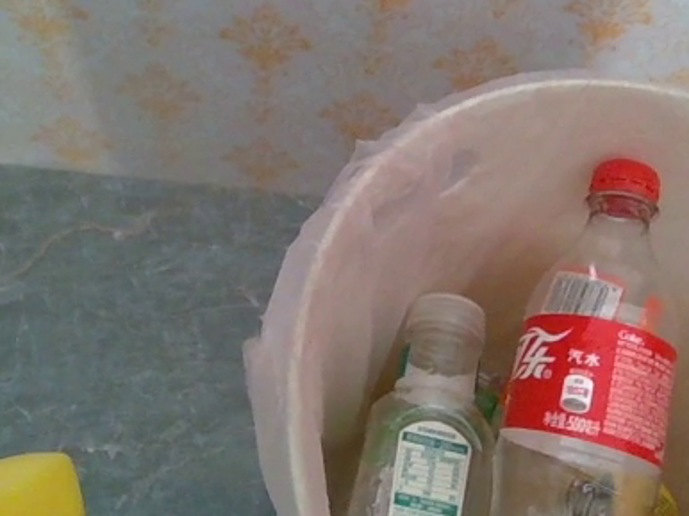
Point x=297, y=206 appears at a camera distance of 58.7 cm.
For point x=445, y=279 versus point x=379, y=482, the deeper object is point x=445, y=279.
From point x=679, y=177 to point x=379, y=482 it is 18.8 cm.
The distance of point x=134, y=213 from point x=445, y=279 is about 30.2 cm.
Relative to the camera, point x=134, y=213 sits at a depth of 56.5 cm.
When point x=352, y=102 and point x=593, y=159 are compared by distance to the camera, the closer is point x=593, y=159.
